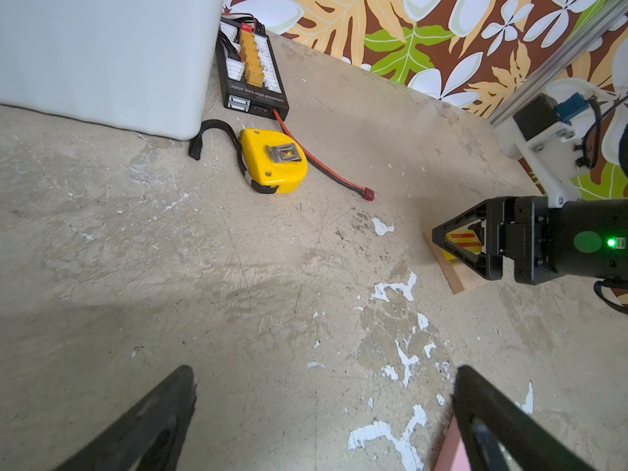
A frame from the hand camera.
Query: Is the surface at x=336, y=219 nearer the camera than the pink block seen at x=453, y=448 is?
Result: nope
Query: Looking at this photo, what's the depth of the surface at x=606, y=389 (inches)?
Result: It's roughly 12.8 inches from the lens.
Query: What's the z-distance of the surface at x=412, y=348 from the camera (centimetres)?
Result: Around 22.7 centimetres.
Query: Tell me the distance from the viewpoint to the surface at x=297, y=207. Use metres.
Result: That's 0.249 metres.
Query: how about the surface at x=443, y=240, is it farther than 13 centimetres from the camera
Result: yep
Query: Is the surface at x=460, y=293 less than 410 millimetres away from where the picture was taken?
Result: yep
